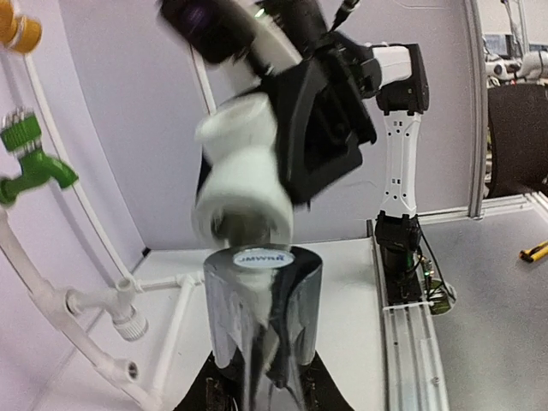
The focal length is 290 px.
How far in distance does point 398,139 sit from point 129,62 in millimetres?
689

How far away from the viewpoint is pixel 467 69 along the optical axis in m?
0.507

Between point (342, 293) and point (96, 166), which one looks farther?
point (96, 166)

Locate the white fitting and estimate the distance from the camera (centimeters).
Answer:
[244, 184], 9.5 centimeters

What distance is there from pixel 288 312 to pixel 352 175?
0.682 metres

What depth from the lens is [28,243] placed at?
542mm

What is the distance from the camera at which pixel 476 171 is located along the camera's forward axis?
1.967 feet

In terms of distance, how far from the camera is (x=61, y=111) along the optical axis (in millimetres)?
668

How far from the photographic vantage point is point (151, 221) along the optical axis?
0.922m

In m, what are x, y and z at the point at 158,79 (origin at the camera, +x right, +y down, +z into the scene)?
(-0.280, -0.314, 0.679)

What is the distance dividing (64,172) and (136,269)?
2.587ft

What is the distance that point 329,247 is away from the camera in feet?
2.422

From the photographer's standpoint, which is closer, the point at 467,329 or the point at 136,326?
the point at 136,326

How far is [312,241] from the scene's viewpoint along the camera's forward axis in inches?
31.30

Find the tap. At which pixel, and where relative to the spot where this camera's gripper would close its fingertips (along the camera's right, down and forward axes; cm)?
[261,308], offset (-0.1, -2.9, -3.5)

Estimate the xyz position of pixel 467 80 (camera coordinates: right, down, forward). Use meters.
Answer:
(0.457, -0.274, 0.518)

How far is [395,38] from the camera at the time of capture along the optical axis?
522mm

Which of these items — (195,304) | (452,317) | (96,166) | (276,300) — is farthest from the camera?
(96,166)

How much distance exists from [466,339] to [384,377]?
0.160 metres
